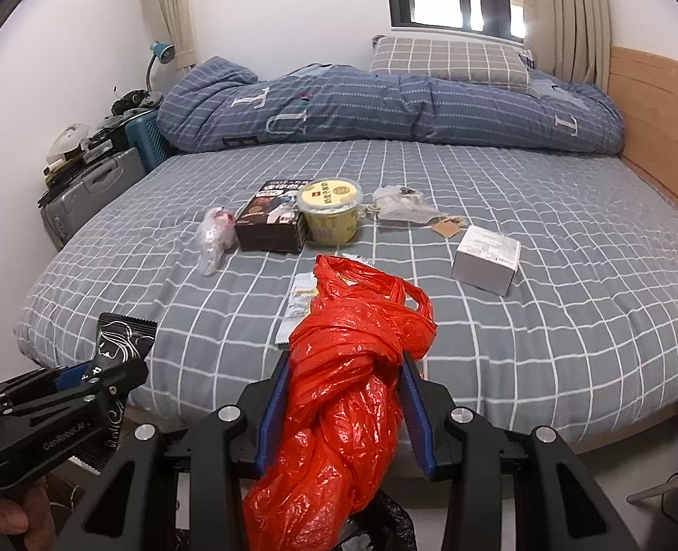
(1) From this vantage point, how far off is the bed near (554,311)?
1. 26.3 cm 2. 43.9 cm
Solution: 1
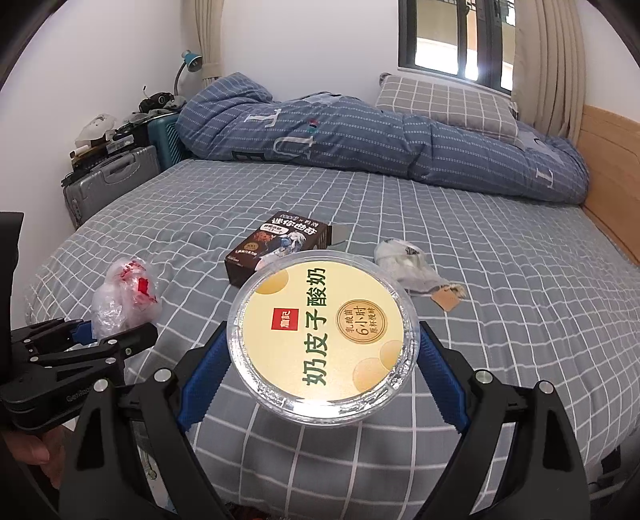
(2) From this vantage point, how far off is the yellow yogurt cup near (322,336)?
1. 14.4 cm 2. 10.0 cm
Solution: 2
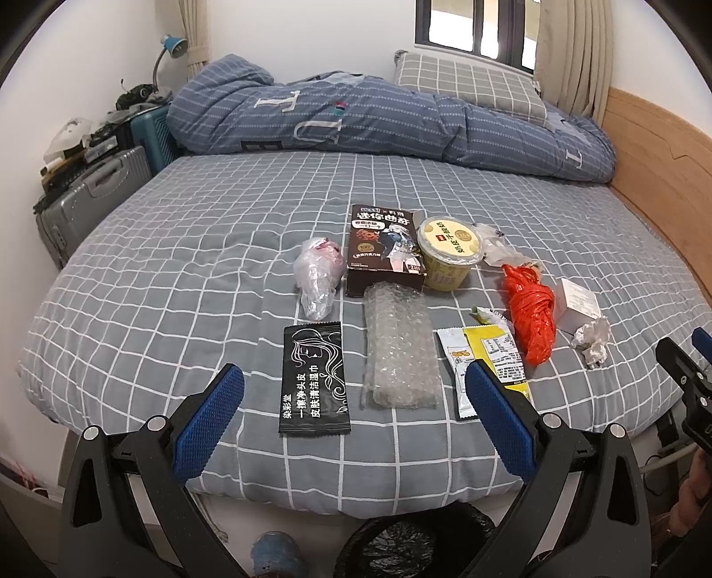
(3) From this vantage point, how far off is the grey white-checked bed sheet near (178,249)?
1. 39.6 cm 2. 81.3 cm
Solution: 1
